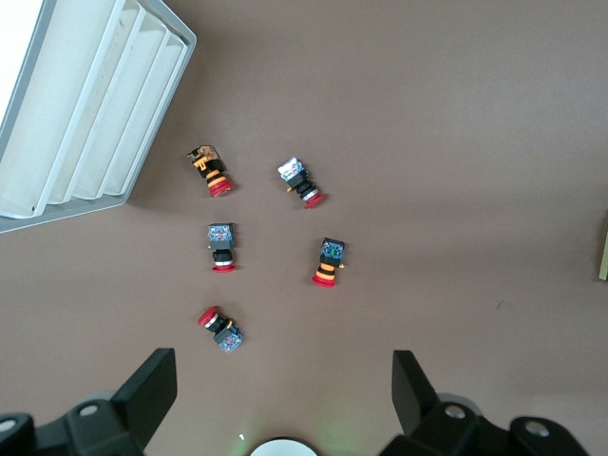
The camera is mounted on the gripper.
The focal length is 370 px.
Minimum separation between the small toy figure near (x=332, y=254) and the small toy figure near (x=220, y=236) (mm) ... 128
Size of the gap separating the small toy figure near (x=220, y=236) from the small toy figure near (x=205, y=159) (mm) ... 45
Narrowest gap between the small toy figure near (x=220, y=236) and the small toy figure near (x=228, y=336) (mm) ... 69
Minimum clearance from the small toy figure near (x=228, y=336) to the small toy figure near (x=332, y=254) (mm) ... 159
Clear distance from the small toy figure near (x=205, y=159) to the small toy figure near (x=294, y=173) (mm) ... 77
